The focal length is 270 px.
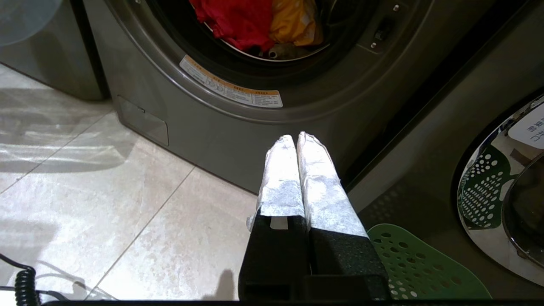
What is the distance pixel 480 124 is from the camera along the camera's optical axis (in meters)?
0.392

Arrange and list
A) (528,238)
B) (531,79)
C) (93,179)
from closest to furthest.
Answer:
(531,79) → (528,238) → (93,179)

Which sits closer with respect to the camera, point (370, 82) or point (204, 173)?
point (370, 82)

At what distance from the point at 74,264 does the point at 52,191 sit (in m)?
0.213

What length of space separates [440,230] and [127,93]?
817 mm

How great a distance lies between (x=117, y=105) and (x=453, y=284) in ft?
3.068

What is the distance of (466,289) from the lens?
0.518 metres

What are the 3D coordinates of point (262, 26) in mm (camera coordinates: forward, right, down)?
(625, -22, -288)

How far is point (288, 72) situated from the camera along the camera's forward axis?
0.543 meters

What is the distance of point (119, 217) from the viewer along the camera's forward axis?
0.709m

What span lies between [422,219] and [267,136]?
1.243 feet

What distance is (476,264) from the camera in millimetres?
578

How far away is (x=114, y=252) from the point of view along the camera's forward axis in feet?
2.163

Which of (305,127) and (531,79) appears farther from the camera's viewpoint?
(305,127)

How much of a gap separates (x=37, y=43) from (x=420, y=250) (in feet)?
3.514

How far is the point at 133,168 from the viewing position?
2.607ft

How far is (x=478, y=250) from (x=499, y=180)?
0.689ft

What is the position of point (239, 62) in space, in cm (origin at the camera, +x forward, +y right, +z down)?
(61.0, -7.4, -19.9)

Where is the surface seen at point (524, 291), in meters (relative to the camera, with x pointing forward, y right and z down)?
(0.566, 0.530, 0.294)

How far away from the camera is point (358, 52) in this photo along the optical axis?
452 millimetres

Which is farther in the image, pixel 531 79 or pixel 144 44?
pixel 144 44

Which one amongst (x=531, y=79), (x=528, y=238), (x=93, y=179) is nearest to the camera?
(x=531, y=79)

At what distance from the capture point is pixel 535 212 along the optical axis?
0.443 m
